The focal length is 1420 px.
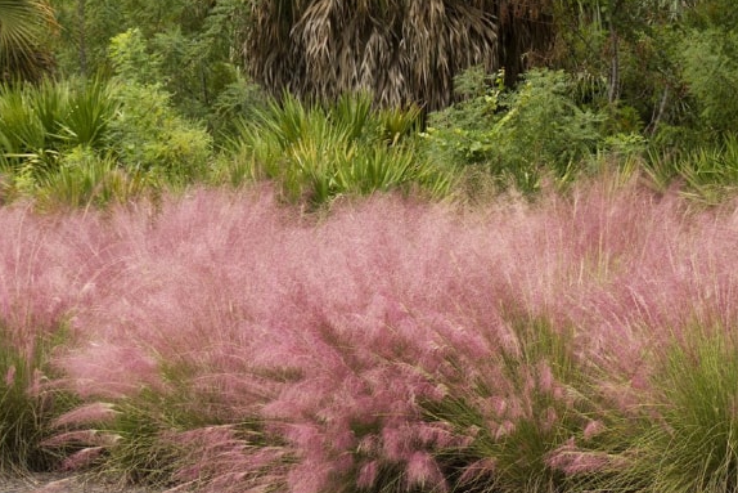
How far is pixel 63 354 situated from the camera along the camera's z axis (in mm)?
7763

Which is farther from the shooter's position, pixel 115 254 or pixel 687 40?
pixel 687 40

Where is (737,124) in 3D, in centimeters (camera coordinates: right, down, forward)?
(401, -133, 1545)

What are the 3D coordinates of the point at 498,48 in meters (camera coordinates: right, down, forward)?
(1.82, -2.79, 19.99)

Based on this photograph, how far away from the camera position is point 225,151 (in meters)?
15.7

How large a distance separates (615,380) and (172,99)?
15018mm

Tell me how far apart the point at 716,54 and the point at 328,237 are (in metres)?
7.90

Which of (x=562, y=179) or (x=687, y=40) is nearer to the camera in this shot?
(x=562, y=179)

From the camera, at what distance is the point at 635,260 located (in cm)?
753

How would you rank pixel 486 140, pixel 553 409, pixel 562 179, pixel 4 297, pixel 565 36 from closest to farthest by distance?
pixel 553 409, pixel 4 297, pixel 562 179, pixel 486 140, pixel 565 36

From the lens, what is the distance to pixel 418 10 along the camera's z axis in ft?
63.8

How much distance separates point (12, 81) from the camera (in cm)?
2144

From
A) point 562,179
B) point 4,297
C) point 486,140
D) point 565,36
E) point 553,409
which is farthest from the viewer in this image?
point 565,36

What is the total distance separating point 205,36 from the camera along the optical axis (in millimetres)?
21627

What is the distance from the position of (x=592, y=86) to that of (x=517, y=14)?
1987 mm

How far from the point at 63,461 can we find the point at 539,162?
6.97 metres

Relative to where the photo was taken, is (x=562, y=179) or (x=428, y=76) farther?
(x=428, y=76)

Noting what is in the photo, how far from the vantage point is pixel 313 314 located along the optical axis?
6520 millimetres

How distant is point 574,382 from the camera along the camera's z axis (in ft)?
21.3

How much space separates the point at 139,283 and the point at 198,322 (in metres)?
0.83

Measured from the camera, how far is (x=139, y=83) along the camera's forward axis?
1579 cm

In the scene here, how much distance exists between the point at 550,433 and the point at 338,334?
3.45ft

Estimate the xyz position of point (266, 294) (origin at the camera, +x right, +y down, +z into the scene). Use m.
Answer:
(-0.50, 0.23, 6.94)
